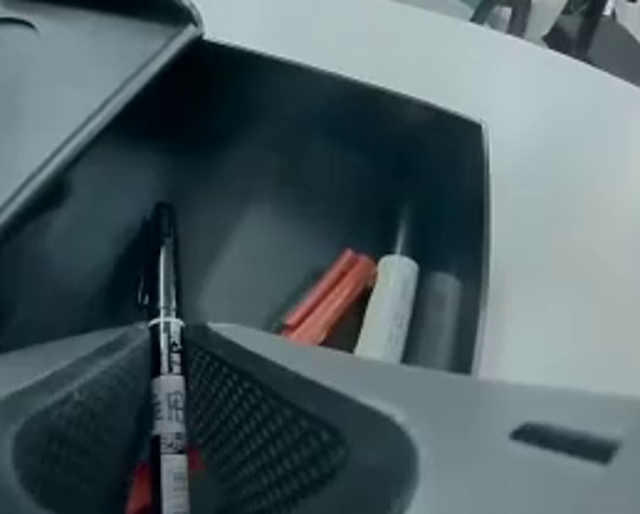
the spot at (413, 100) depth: 14cm.
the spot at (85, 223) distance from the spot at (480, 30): 35cm.
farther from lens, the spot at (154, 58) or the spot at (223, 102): The spot at (223, 102).
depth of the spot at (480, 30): 31cm.
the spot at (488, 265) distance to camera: 11cm.
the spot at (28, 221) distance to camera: 8cm.
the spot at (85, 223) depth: 11cm.
